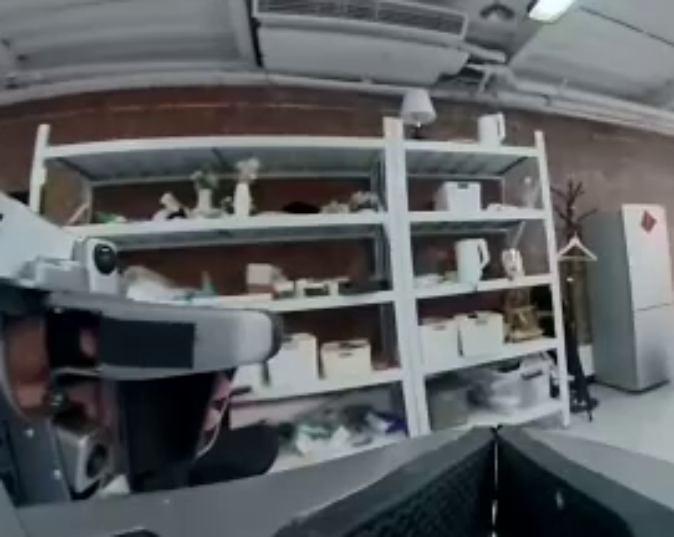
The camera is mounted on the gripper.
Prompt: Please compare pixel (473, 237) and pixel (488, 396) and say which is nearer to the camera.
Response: pixel (488, 396)

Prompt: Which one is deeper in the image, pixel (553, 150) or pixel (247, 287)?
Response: pixel (553, 150)

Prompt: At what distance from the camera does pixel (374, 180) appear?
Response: around 2.55 m

